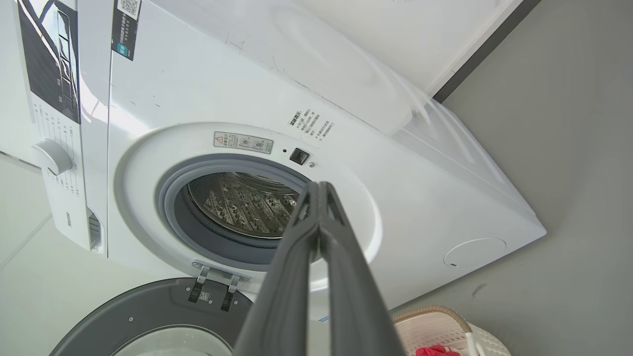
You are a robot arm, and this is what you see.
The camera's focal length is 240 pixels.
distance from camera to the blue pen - blue pen not visible
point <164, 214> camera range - 18.1 in
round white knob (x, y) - <51, 155>
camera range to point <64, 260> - 35.9 in
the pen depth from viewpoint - not found
